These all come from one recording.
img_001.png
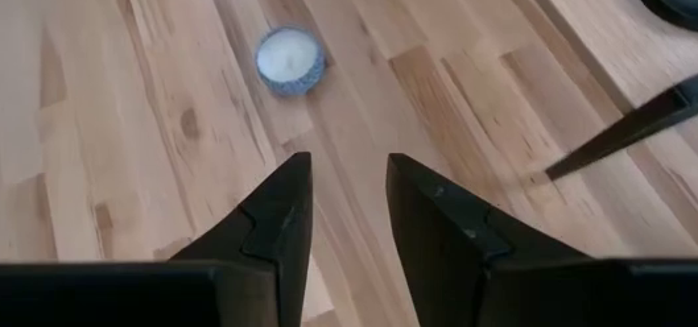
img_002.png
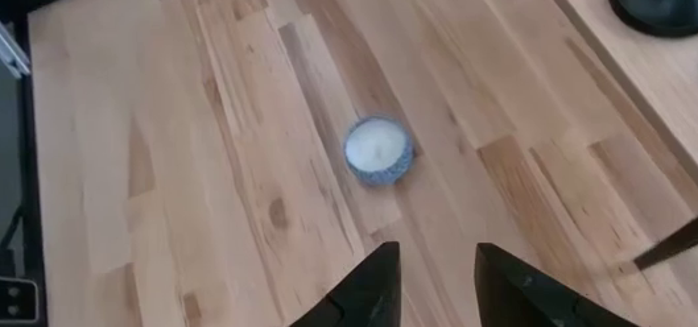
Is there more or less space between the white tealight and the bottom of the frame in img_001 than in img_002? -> More.
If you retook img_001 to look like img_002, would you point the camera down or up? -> Up.
